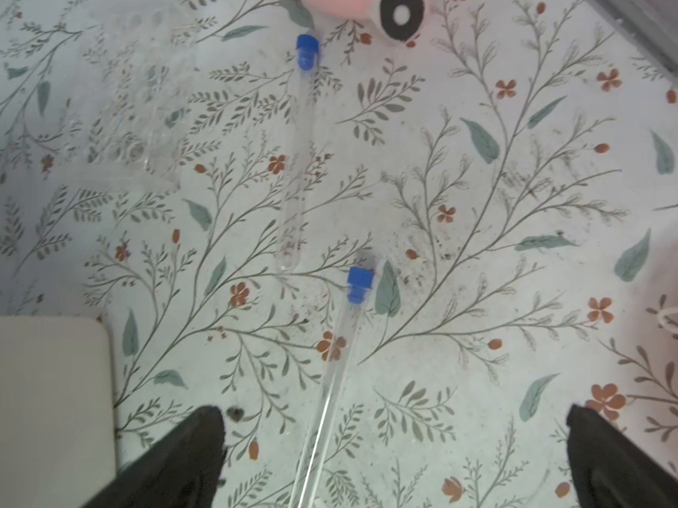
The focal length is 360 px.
**Report the depth value at the spot at pixel [78, 118].**
33.8 centimetres

**What's the range from the camera to the spot at pixel [15, 308]?**
33.8 centimetres

**Where along the depth axis is the spot at pixel [485, 233], counting from the camera?**
21.3 centimetres

**Can you see whether the spot at pixel [241, 226] or the spot at pixel [529, 413] is farther from the camera?**
the spot at pixel [241, 226]

**What's the range from the camera to the spot at pixel [669, 398]?**
17.3 centimetres

